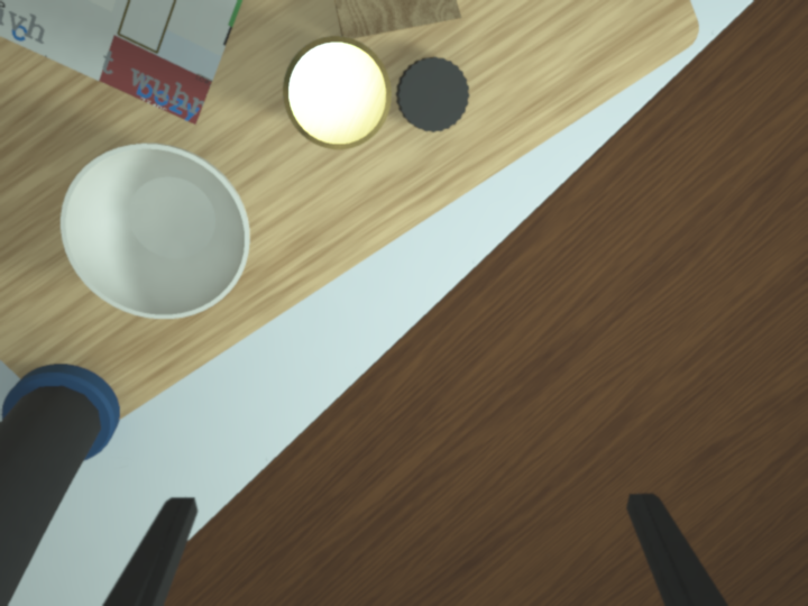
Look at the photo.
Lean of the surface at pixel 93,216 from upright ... 31 degrees
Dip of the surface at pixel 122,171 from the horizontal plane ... 54 degrees
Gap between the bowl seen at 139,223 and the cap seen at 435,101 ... 141 mm
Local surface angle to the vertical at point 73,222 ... 9 degrees
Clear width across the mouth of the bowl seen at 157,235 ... 122 mm
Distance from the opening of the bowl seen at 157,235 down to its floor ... 55 mm
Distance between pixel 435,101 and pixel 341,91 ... 129 mm
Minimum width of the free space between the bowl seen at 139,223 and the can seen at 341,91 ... 65 mm
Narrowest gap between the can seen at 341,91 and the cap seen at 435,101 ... 18 mm
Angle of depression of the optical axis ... 68 degrees
